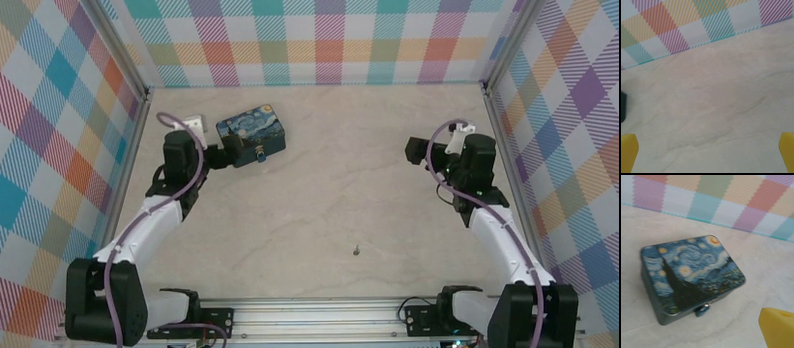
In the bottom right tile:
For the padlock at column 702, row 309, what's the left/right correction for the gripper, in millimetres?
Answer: Right by 28 mm.
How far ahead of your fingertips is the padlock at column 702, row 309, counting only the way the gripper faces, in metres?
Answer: 0.127 m.
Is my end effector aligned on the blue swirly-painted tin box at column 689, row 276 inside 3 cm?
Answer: No.
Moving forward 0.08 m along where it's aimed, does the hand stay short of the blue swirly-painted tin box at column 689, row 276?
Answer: Yes.
